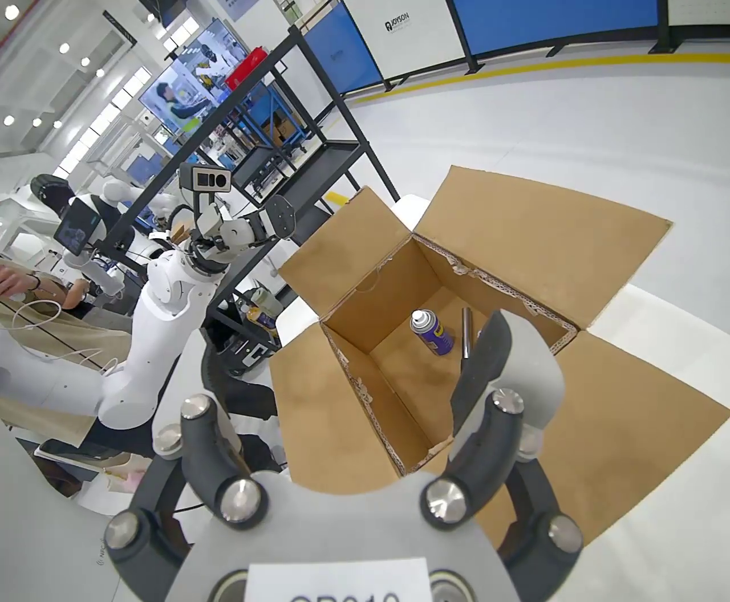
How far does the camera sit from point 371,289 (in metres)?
0.52

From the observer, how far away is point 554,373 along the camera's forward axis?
0.253 ft

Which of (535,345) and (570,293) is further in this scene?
(570,293)

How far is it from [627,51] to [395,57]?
86.23 inches

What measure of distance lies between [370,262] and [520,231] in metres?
0.25

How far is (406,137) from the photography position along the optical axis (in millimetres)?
2359

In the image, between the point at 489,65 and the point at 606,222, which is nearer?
the point at 606,222

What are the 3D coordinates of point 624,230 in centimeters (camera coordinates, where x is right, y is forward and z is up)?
(25.7, 24.5, 7.1)

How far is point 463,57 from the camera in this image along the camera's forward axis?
234.7 centimetres

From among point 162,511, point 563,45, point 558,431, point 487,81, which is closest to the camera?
point 162,511

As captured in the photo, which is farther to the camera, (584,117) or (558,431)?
(584,117)

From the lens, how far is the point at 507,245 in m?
0.33

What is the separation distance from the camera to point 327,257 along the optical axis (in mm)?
518

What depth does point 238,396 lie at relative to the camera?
1.18 meters

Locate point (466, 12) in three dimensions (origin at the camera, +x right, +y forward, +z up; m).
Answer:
(0.898, 2.008, 2.377)

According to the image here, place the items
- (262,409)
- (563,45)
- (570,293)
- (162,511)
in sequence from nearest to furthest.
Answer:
(162,511), (570,293), (262,409), (563,45)

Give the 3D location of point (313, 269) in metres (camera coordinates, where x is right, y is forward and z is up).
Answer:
(-0.082, 0.520, 0.062)

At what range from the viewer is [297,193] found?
1.00 meters

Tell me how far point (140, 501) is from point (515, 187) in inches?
16.89

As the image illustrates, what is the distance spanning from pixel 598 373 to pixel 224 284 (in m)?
0.97

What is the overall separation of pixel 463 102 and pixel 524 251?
2571mm

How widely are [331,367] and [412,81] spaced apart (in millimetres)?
3919

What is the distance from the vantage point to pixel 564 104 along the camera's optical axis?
1509mm
